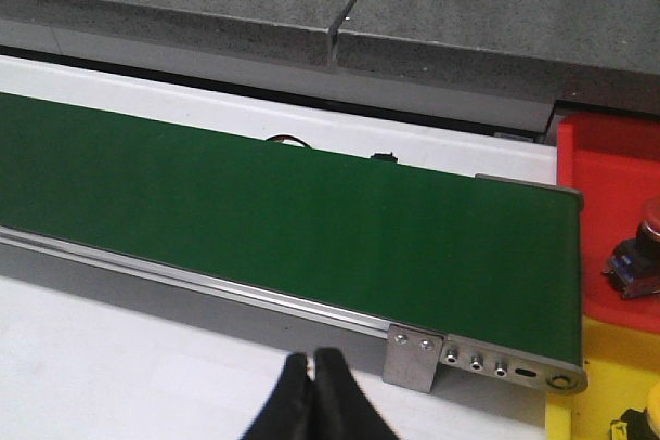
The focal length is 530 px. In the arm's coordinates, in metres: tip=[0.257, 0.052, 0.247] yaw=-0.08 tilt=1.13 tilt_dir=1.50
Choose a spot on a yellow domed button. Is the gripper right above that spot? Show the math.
Yellow domed button: pixel (654, 396)
Going straight down, the gripper lands: below the image
Offset right in the image: about 0.170 m
Offset up in the image: about 0.083 m
Image right, in the arm's axes = (cos(yaw), sin(yaw)) = (cos(-0.08), sin(-0.08)) = (0.997, -0.080)
Image up, in the arm's axes = (-sin(yaw), cos(yaw)) = (0.080, 0.997)
Move = offset right * image right + offset up * image up = 0.170 * (0.997, -0.080) + 0.083 * (0.080, 0.997) = (0.176, 0.069) m
Goal = tip + move = (0.257, 0.052) + (0.176, 0.069) = (0.433, 0.121) m
Length of the move = sqrt(0.176^2 + 0.069^2) = 0.189 m
Lined up (within 0.02 m)? 0.189 >= 0.02, so no
